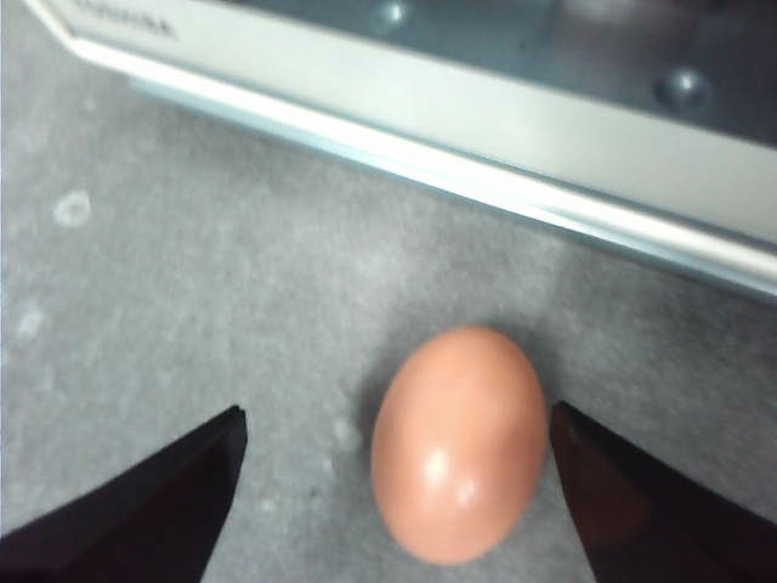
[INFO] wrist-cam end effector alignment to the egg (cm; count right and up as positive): (1.4, -0.9)
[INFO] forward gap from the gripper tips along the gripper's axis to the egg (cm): 0.6
